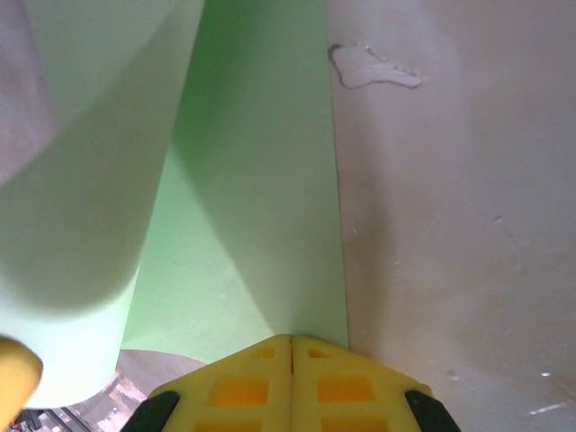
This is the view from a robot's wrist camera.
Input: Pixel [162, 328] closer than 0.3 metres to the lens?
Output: yes
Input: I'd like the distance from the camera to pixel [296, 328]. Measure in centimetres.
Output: 8.9 centimetres
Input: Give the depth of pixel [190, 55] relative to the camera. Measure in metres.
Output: 0.080 metres
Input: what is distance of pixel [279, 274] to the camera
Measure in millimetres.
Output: 86 millimetres
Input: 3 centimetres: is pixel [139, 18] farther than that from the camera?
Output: yes
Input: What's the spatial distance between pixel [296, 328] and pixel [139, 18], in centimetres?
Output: 8.6 centimetres
